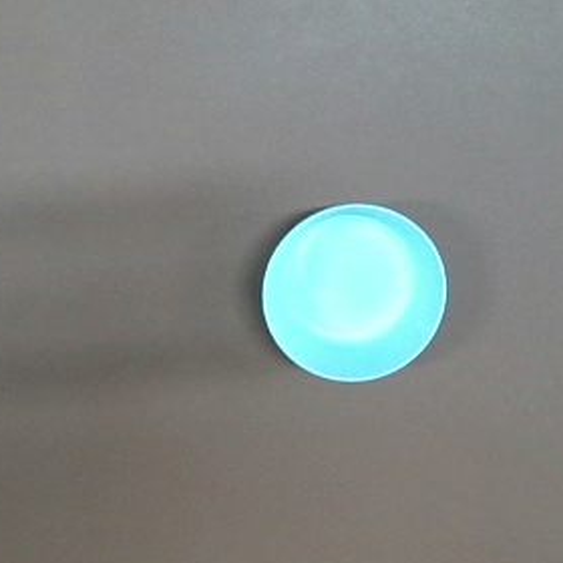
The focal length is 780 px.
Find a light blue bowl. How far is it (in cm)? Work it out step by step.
Position in the image: (354, 280)
Opposite edges: (289, 357), (418, 228)
Span in the image = √((418 − 289)² + (357 − 228)²) = 182 px
Real span ≈ 12.3 cm
Depth = focal length × real span / span in the image = 780 × 12.3 / 182 = 52.7 cm
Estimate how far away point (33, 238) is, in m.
0.553
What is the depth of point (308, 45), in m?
0.504
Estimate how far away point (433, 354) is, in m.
0.569
